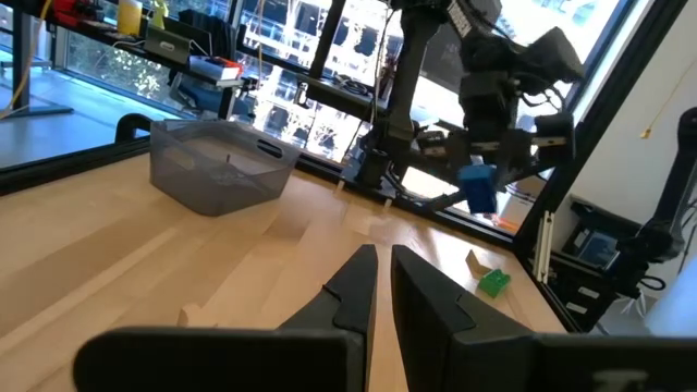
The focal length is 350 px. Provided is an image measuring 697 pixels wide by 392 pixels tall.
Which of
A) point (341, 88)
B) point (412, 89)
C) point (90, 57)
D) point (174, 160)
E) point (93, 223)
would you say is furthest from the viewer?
point (90, 57)

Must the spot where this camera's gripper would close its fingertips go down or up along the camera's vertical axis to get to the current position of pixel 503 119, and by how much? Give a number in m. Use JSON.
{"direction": "up", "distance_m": 0.117}

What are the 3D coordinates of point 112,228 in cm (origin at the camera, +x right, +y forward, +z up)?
(-26.5, 38.7, -3.2)

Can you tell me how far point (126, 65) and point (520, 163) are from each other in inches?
164.18

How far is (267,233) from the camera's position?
498 mm

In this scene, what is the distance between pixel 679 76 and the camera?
2809mm

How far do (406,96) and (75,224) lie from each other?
579 millimetres

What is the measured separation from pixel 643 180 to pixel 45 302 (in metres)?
4.009

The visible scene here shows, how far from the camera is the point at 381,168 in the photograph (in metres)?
0.757

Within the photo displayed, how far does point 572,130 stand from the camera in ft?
1.285

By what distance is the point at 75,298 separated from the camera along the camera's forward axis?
0.944 ft

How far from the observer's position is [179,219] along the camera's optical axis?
17.72 inches

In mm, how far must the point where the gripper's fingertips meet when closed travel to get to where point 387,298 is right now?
359

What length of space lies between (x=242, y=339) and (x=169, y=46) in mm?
2410

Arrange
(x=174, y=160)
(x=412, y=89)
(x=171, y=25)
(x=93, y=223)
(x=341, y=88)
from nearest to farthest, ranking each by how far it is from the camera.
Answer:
(x=93, y=223) → (x=174, y=160) → (x=412, y=89) → (x=341, y=88) → (x=171, y=25)

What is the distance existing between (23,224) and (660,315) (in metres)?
3.939

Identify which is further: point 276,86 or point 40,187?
point 276,86

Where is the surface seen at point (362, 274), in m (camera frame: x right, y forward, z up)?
(0.002, 0.082, -0.017)

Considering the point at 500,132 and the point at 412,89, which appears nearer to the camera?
the point at 500,132

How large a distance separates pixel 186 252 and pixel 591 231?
4.007 metres

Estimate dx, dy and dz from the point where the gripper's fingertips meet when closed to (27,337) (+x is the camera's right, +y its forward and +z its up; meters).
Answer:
(-0.239, 0.137, -0.078)

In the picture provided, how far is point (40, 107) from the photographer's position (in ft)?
9.459

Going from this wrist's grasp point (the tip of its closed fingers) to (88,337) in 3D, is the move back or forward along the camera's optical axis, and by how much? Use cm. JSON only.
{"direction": "forward", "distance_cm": 15.1}

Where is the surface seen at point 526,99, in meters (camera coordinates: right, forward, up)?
(0.229, 0.460, 0.131)

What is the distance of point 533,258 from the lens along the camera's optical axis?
2.532 feet

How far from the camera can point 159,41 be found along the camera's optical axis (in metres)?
2.019

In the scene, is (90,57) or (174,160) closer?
(174,160)
